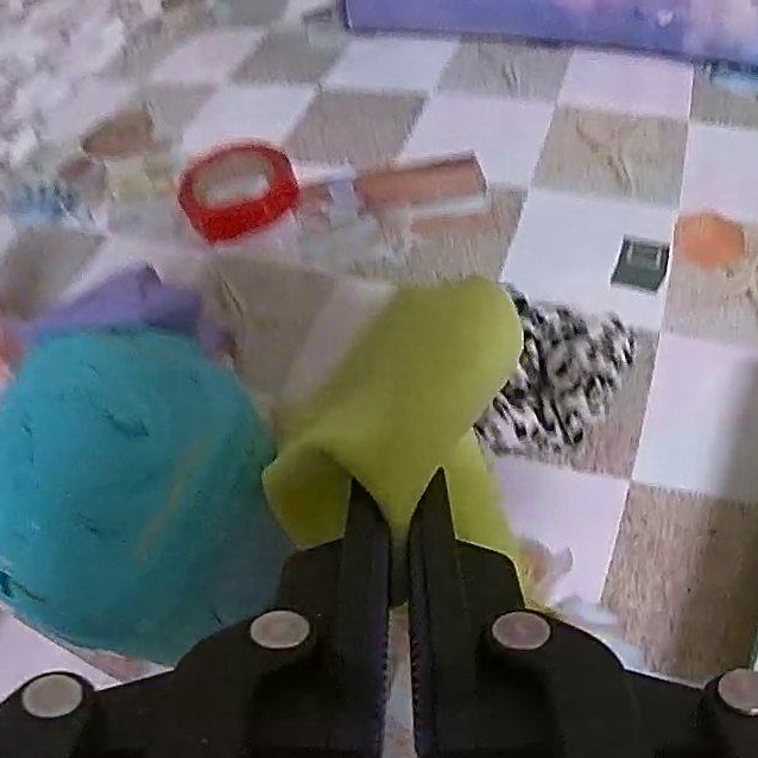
If the wrist turned the camera away from the red tape roll, would it be turning right or left?
right
Which side edge of the image is the red tape roll close to, right or left?
left
